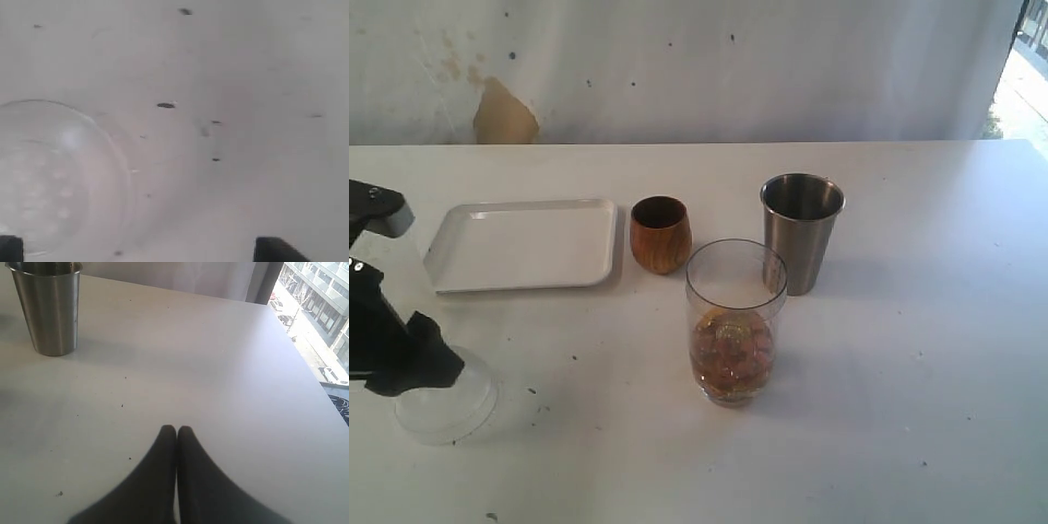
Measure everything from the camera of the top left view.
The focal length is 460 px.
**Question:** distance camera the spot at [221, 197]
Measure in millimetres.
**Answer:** 240 millimetres

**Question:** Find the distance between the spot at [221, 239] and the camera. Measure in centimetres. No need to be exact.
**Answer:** 24 centimetres

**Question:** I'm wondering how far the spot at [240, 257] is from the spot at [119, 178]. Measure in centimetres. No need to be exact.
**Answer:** 7 centimetres

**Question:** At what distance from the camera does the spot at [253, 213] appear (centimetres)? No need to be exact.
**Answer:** 24 centimetres

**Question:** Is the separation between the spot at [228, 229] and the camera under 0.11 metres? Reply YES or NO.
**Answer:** NO

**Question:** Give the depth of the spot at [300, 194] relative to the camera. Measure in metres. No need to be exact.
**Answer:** 0.25 metres

